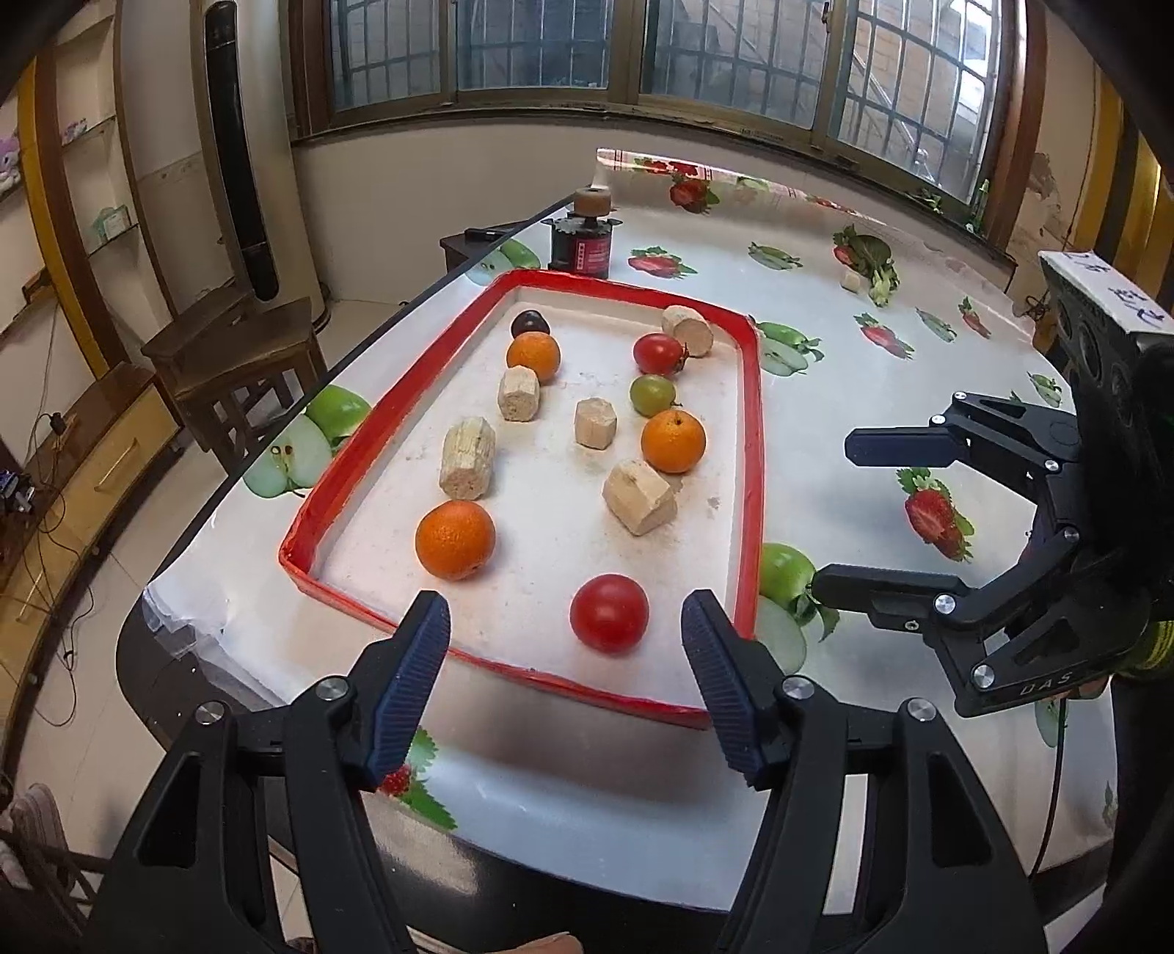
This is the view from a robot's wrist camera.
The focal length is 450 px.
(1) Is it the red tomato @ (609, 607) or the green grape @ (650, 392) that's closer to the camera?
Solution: The red tomato.
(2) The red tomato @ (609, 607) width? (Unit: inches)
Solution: 1.2 in.
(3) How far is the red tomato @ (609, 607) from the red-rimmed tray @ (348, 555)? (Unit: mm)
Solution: 131 mm.
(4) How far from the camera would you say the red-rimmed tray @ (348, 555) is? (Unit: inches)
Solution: 8.1 in.
